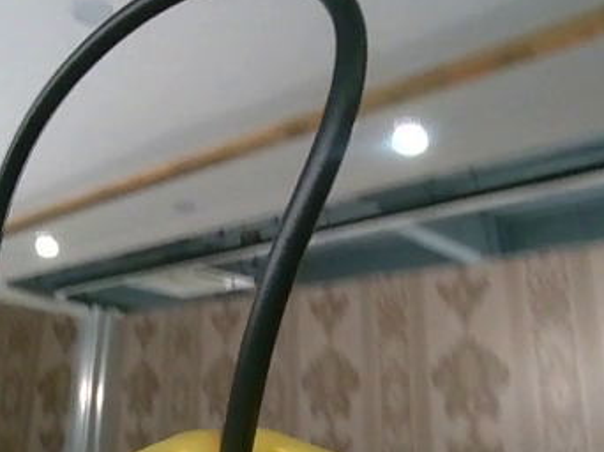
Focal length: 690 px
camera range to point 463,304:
0.62 meters
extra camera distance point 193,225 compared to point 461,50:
1.49 meters
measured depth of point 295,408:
0.70 meters
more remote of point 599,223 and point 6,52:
point 599,223
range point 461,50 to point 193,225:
1.95 meters
